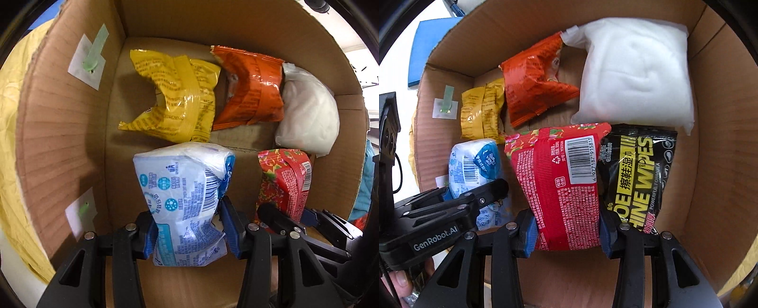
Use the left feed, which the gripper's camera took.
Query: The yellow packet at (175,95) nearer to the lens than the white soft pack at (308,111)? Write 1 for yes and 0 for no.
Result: 1
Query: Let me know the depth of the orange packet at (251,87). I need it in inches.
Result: 3.9 in
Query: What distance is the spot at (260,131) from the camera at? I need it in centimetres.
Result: 16.2 cm
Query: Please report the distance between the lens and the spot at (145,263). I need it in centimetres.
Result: 11.8 cm
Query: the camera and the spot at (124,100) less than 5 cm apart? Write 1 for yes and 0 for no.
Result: 0
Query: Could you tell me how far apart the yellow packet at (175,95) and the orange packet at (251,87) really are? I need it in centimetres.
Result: 6.1 cm
